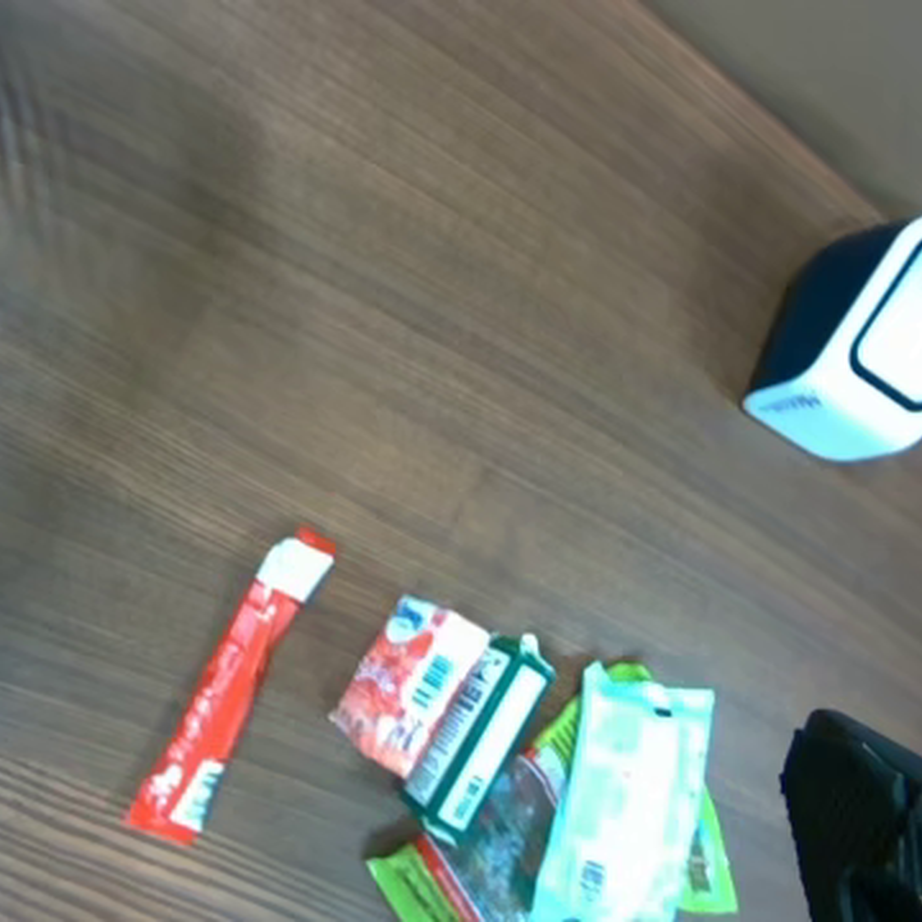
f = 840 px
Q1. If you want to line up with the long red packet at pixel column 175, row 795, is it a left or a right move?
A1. left

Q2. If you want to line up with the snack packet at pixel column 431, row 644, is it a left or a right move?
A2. right

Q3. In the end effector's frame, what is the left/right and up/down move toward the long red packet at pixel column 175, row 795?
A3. 9.1 cm left and 22.7 cm down

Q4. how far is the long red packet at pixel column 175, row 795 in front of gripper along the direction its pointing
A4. ~19.9 cm

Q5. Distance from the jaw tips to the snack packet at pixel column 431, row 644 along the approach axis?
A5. ~22.7 cm

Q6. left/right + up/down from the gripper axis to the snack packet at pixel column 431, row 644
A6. 2.4 cm right and 16.4 cm down

